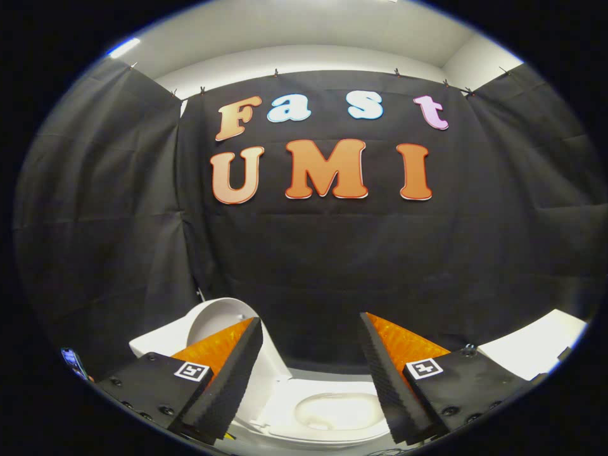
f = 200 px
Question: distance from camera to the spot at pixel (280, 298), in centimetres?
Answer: 108.8

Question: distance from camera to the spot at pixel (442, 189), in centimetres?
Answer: 88.0

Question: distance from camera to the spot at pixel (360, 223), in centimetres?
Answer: 97.2

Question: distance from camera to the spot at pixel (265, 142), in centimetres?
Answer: 103.7

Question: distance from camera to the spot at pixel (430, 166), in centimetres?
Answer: 88.7

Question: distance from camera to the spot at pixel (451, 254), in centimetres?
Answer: 87.9

